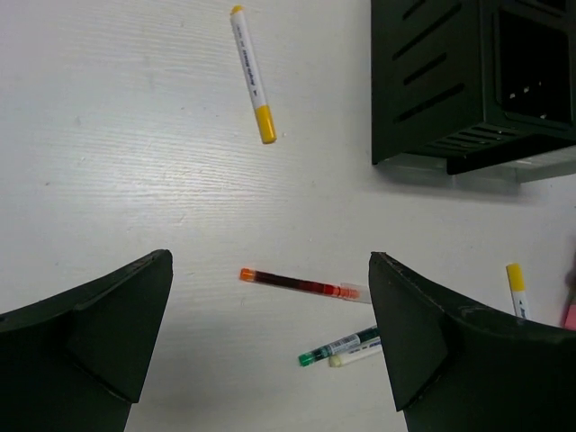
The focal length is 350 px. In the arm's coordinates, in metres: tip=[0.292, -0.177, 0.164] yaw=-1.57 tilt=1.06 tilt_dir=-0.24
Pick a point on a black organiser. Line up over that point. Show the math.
Black organiser: at (468, 80)
Spot straight below the gripper: (204, 262)
Gap right in the picture ≈ 0.160 m
Gap up in the picture ≈ 0.127 m
Picture right, in the arm's axes = (cos(yaw), sin(yaw)) = (cos(-1.57), sin(-1.57)) = (0.001, -1.000)
Picture up, in the arm's axes = (-sin(yaw), cos(yaw)) = (1.000, 0.001)
Move = gap right × picture right + gap up × picture up = 0.160 × (0.001, -1.000) + 0.127 × (1.000, 0.001) = (0.127, -0.160) m
New position = tip + move = (0.292, -0.177) + (0.127, -0.160) = (0.419, -0.337) m
Distance to move = √(0.127² + (-0.160)²) = 0.204 m
Lined up before moving (within 0.02 m)? 0.204 ≥ 0.02, so no
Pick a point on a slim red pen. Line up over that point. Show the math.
Slim red pen: at (301, 284)
Spot straight below the gripper: (204, 262)
Gap right in the picture ≈ 0.085 m
Gap up in the picture ≈ -0.020 m
Picture right, in the arm's axes = (cos(yaw), sin(yaw)) = (cos(-1.57), sin(-1.57)) = (0.001, -1.000)
Picture up, in the arm's axes = (-sin(yaw), cos(yaw)) = (1.000, 0.001)
Move = gap right × picture right + gap up × picture up = 0.085 × (0.001, -1.000) + (-0.020) × (1.000, 0.001) = (-0.020, -0.085) m
New position = tip + move = (0.292, -0.177) + (-0.020, -0.085) = (0.272, -0.262) m
Distance to move = √((-0.020)² + (-0.085)²) = 0.087 m
Lined up before moving (within 0.02 m)? 0.087 ≥ 0.02, so no
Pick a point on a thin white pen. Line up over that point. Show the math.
Thin white pen: at (252, 77)
Spot straight below the gripper: (204, 262)
Gap right in the picture ≈ 0.036 m
Gap up in the picture ≈ 0.163 m
Picture right, in the arm's axes = (cos(yaw), sin(yaw)) = (cos(-1.57), sin(-1.57)) = (0.001, -1.000)
Picture up, in the arm's axes = (-sin(yaw), cos(yaw)) = (1.000, 0.001)
Move = gap right × picture right + gap up × picture up = 0.036 × (0.001, -1.000) + 0.163 × (1.000, 0.001) = (0.163, -0.036) m
New position = tip + move = (0.292, -0.177) + (0.163, -0.036) = (0.455, -0.213) m
Distance to move = √(0.163² + (-0.036)²) = 0.167 m
Lined up before moving (within 0.02 m)? 0.167 ≥ 0.02, so no
